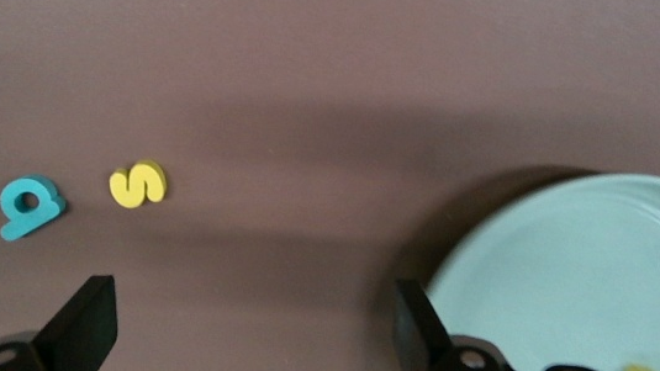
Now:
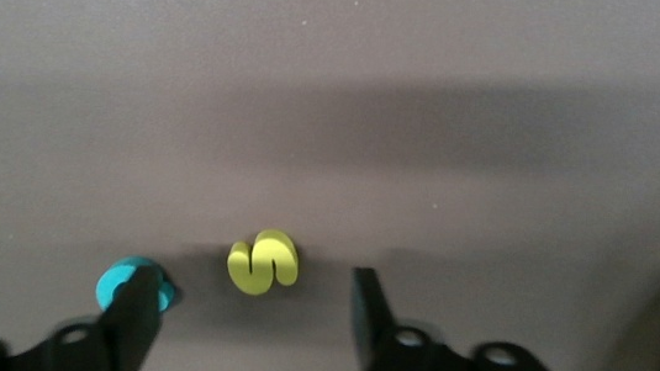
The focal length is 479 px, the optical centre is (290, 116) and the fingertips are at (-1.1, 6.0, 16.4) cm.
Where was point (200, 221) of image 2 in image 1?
[91, 148]
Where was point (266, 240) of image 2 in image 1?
[141, 166]
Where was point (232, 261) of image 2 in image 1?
[113, 180]
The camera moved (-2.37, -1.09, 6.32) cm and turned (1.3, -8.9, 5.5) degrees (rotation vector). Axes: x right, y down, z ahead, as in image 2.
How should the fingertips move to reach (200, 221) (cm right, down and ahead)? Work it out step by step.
Same point in image 1: (91, 148)
Lens distortion: small
Without the rotation = (91, 148) rotated by (-1.3, 8.9, -5.5) degrees = (177, 172)
Shift in y = 172 − 221 = -49 px
Pixels from centre = 172 − 116 = 56 px
Depth = (focal length × move down − pixels from centre × move ahead) / shift = (479 × (-1.09) − 56 × 6.32) / (-49) = (-522.11 − 353.92) / (-49) = -876.03 / (-49) = 17.9 cm
Right of the camera = (x − centre x) × depth / focal length = (200 − 290) × 17.9 / 479 = -3.4 cm
Down from the camera = (y − centre y) × depth / focal length = (221 − 116) × 17.9 / 479 = 3.9 cm
From the fingertips = (right, down, depth) − fingertips = (-3.4, 3.9, 17.9) − (-1.1, 6.0, 16.4) = (-2.3, -2.1, 1.5) cm
Would the fingertips close on that exact spot? no
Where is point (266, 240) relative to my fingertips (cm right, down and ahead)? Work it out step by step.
Same point in image 1: (141, 166)
Lens distortion: small
Without the rotation = (141, 166) rotated by (-1.3, 8.9, -5.5) degrees = (225, 185)
Shift in y = 185 − 240 = -55 px
Pixels from centre = 185 − 116 = 69 px
Depth = (focal length × move down − pixels from centre × move ahead) / shift = (479 × (-1.09) − 69 × 6.32) / (-55) = (-522.11 − 436.08) / (-55) = -958.19 / (-55) = 17.4 cm
Right of the camera = (x − centre x) × depth / focal length = (266 − 290) × 17.4 / 479 = -0.9 cm
Down from the camera = (y − centre y) × depth / focal length = (240 − 116) × 17.4 / 479 = 4.5 cm
From the fingertips = (right, down, depth) − fingertips = (-0.9, 4.5, 17.4) − (-1.1, 6.0, 16.4) = (0.2, -1.5, 1.0) cm
Would the fingertips close on that exact spot? maybe
